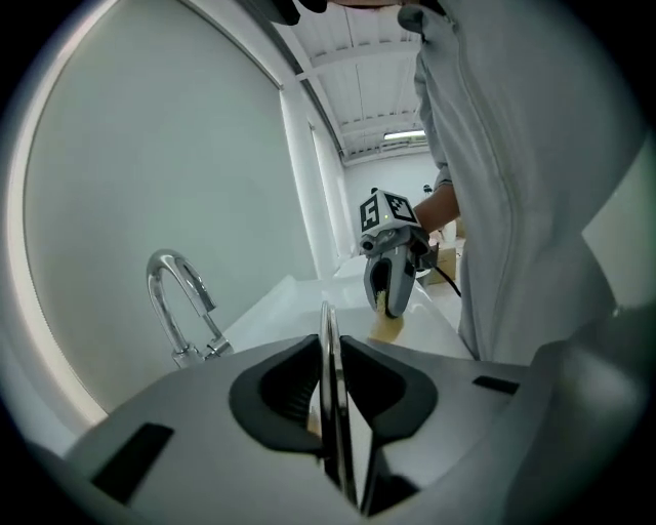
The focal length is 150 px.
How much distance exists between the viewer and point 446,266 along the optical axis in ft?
6.38

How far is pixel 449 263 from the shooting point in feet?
6.32

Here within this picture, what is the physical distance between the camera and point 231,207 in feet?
1.83

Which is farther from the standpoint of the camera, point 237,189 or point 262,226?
point 262,226

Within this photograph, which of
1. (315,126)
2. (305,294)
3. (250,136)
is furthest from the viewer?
(315,126)

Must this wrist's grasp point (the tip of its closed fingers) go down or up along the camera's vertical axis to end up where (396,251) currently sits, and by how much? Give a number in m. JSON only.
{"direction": "up", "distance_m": 0.070}

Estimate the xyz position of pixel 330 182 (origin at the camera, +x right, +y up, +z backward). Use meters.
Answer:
(0.035, 1.311, -2.341)

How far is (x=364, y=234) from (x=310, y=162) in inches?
53.54

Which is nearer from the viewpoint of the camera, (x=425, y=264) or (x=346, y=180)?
(x=425, y=264)

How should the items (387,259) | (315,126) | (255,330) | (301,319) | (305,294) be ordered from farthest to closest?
(315,126)
(305,294)
(301,319)
(255,330)
(387,259)

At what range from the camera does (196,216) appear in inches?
15.93

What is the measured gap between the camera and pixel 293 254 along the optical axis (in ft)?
3.56

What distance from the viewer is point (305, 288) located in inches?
23.84

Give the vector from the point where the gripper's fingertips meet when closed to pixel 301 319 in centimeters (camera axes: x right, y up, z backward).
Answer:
(-9.1, -12.4, -35.0)

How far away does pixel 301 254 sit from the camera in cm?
123.6

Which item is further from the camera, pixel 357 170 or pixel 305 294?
pixel 357 170

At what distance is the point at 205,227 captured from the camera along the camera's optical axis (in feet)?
1.44

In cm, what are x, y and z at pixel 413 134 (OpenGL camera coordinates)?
(193.3, 290.5, -264.3)

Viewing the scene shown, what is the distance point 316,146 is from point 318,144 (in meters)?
0.05

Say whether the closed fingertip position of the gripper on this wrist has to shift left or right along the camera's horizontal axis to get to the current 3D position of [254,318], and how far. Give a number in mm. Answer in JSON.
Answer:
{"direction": "left", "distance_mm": 224}

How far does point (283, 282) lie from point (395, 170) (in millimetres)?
4402

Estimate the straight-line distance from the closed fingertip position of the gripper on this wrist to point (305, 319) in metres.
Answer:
0.38

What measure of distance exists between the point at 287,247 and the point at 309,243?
0.45 meters

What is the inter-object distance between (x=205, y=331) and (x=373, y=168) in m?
4.68

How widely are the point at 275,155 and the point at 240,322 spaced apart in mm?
1144

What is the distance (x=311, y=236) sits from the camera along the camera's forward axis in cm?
144.5

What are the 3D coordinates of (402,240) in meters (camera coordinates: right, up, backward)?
(0.111, 0.033, -0.217)
